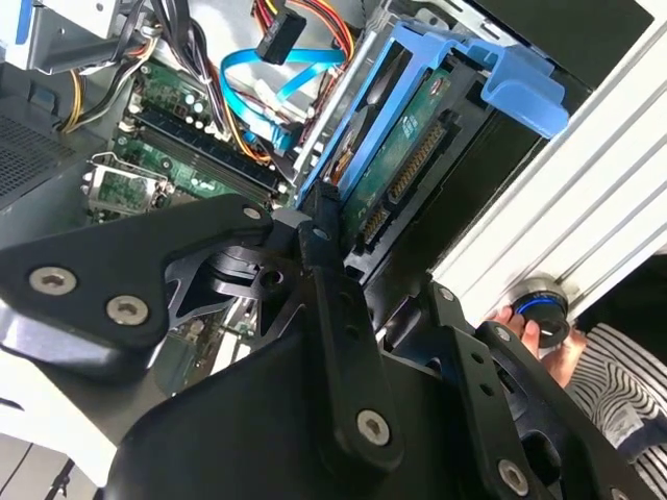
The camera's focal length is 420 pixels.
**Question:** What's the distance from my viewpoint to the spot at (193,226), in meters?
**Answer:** Close to 0.093 meters.

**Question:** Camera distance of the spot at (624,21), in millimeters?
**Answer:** The camera is 179 millimeters from the spot at (624,21).

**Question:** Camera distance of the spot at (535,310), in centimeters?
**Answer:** 44.5 centimeters.

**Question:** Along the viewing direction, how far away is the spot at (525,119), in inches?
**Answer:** Looks like 4.0 inches.

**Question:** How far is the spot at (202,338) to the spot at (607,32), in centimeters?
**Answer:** approx 44.1 centimeters

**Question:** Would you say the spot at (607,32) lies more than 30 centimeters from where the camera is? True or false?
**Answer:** False

